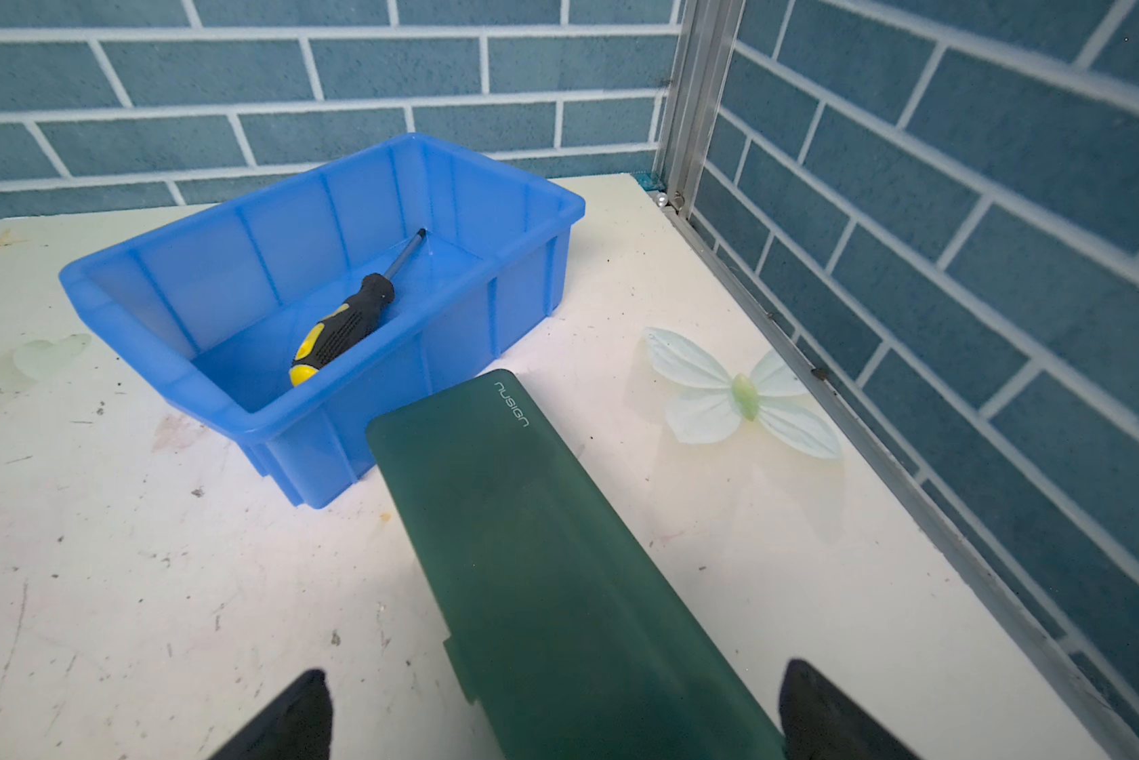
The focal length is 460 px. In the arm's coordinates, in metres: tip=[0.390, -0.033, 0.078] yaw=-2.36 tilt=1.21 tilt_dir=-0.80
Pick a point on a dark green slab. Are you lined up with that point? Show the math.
Dark green slab: pixel (629, 721)
Going straight down, the gripper lands at: (534, 731)
Error right in the picture ≈ 0.029 m
Error up in the picture ≈ 0.004 m
Picture right, in the arm's axes = (cos(yaw), sin(yaw)) = (cos(-2.36), sin(-2.36)) = (-0.710, -0.704)
Picture up, in the arm's axes = (-sin(yaw), cos(yaw)) = (0.704, -0.710)
Move = error right × picture right + error up × picture up = 0.029 × (-0.710, -0.704) + 0.004 × (0.704, -0.710) = (-0.018, -0.023) m
Target = tip + move = (0.390, -0.033) + (-0.018, -0.023) = (0.372, -0.056) m
Distance to move = √((-0.018)² + (-0.023)²) = 0.029 m
Lined up (within 0.02 m)? 0.029 ≥ 0.02, so no
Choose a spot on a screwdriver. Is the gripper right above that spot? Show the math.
Screwdriver: pixel (358, 314)
Going straight down, the gripper lands at: (534, 731)
Error right in the picture ≈ -0.096 m
Error up in the picture ≈ 0.173 m
Picture right, in the arm's axes = (cos(yaw), sin(yaw)) = (cos(-2.36), sin(-2.36)) = (-0.710, -0.704)
Picture up, in the arm's axes = (-sin(yaw), cos(yaw)) = (0.704, -0.710)
Move = error right × picture right + error up × picture up = -0.096 × (-0.710, -0.704) + 0.173 × (0.704, -0.710) = (0.190, -0.055) m
Target = tip + move = (0.390, -0.033) + (0.190, -0.055) = (0.580, -0.088) m
Distance to move = √(0.190² + (-0.055)²) = 0.198 m
Lined up (within 0.02 m)? 0.198 ≥ 0.02, so no
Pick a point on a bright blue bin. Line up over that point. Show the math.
Bright blue bin: pixel (204, 300)
Going straight down, the gripper lands at: (534, 731)
Error right in the picture ≈ -0.174 m
Error up in the picture ≈ 0.173 m
Picture right, in the arm's axes = (cos(yaw), sin(yaw)) = (cos(-2.36), sin(-2.36)) = (-0.710, -0.704)
Picture up, in the arm's axes = (-sin(yaw), cos(yaw)) = (0.704, -0.710)
Move = error right × picture right + error up × picture up = -0.174 × (-0.710, -0.704) + 0.173 × (0.704, -0.710) = (0.245, 0.000) m
Target = tip + move = (0.390, -0.033) + (0.245, 0.000) = (0.635, -0.033) m
Distance to move = √(0.245² + 0.000²) = 0.245 m
Lined up to begin with (within 0.02 m)? 0.245 ≥ 0.02, so no
